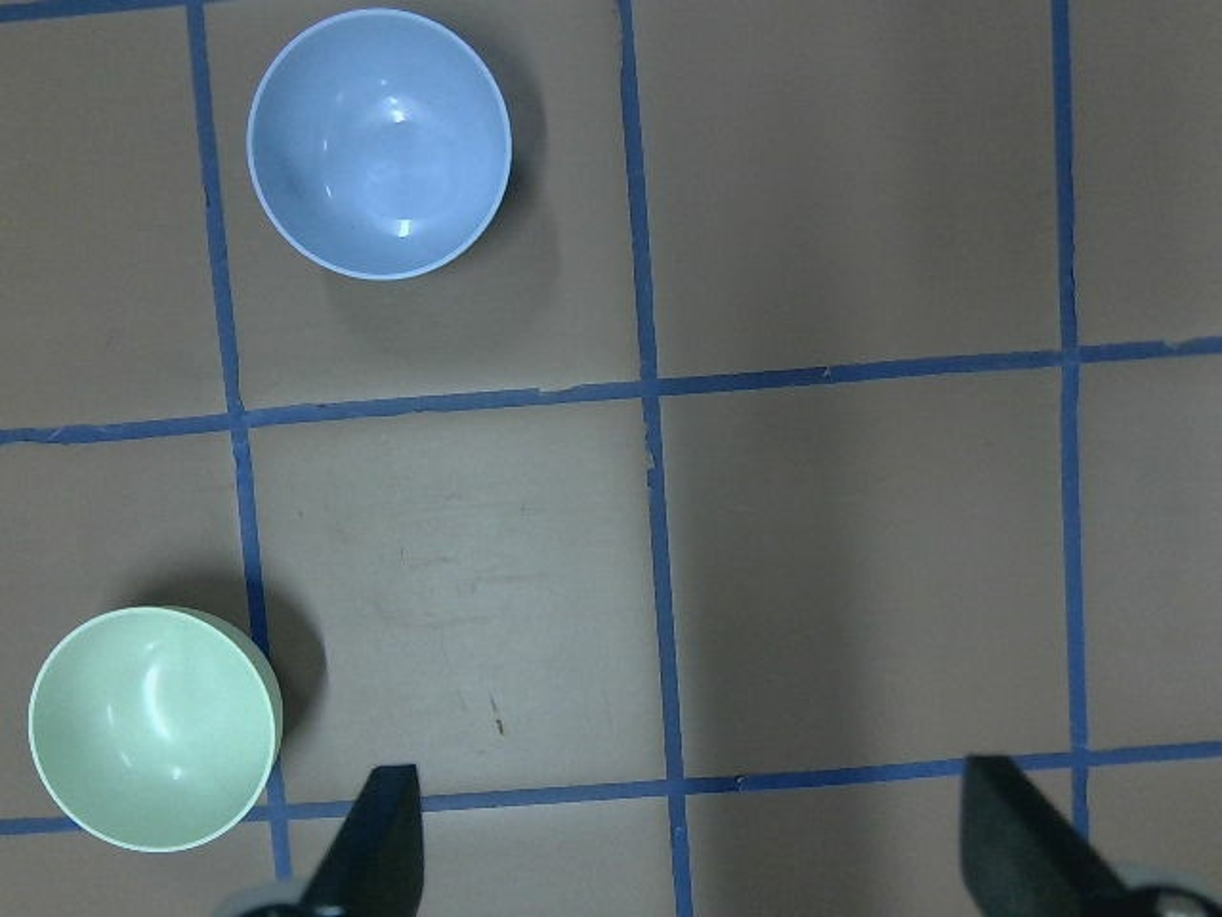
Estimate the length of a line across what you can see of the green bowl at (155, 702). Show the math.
Physical size ~ 13.2 cm
Edges: (155, 608), (155, 851)
Apparent size = 851 - 608 = 243 px
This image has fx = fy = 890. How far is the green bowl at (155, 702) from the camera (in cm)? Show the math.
Depth = focal length * physical size / apparent size = 890 * 13.2 / 243 = 48.3 cm
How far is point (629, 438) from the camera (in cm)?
51.5
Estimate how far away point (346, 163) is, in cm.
49.1
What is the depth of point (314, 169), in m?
0.483
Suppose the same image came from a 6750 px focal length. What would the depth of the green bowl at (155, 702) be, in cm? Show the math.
Depth = focal length * physical size / apparent size = 6750 * 13.2 / 243 = 366.7 cm
